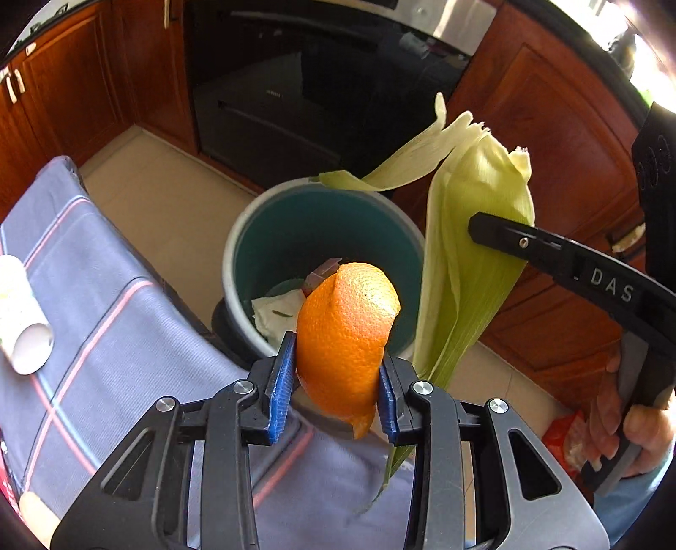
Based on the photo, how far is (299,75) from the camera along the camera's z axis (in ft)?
1.137

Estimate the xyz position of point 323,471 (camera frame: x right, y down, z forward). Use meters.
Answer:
(-0.005, 0.127, 0.133)

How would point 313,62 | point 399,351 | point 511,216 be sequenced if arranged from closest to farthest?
point 511,216
point 399,351
point 313,62

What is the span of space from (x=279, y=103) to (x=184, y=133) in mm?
443

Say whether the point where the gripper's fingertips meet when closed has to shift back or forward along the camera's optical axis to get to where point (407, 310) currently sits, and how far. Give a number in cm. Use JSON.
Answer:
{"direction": "forward", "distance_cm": 18.3}

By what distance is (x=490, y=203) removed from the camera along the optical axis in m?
0.117

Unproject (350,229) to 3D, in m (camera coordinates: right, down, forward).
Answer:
(0.027, -0.062, 0.354)

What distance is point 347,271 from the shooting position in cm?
10.5

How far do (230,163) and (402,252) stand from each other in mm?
595

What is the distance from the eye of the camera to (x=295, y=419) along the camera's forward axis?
14.8 cm

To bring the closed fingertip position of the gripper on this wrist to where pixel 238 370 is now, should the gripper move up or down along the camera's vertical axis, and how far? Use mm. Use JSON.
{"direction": "down", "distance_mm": 29}

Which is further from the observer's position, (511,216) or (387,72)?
(387,72)

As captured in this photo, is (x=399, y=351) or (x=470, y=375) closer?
(x=399, y=351)

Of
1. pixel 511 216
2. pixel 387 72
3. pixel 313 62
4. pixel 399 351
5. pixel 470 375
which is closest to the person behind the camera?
pixel 511 216

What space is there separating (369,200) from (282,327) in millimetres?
195

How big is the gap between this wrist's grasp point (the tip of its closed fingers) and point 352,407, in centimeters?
4.3

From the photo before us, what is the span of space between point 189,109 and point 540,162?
0.804 metres

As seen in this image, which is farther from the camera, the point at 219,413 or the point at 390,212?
the point at 390,212

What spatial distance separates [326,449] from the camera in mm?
140

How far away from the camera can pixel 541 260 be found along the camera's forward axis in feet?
0.301

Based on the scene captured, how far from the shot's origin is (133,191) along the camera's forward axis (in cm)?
68.5

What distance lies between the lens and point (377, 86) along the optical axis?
30.4 cm

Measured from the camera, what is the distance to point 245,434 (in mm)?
63

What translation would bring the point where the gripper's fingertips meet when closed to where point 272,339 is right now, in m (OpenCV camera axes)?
(-0.072, 0.046, 0.180)

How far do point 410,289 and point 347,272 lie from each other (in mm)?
232

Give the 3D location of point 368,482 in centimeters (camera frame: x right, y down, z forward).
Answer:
(2.6, 14.1, 13.3)

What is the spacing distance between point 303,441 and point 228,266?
0.162m
